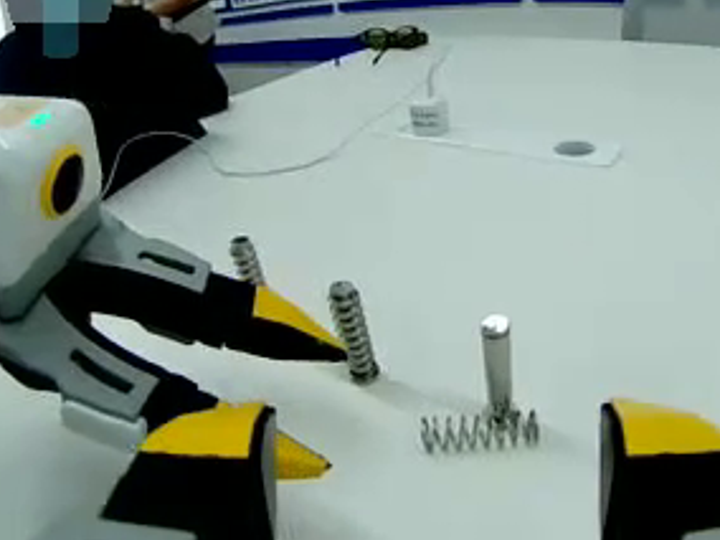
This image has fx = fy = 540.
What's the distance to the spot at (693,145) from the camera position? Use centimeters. approximately 43.9 centimeters
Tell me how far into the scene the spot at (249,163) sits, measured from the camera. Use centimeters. approximately 60.9 centimeters
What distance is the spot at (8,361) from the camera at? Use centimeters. approximately 15.7 centimeters
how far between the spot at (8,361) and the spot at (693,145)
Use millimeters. approximately 551 millimeters
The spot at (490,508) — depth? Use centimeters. approximately 19.9 centimeters
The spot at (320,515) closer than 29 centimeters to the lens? yes
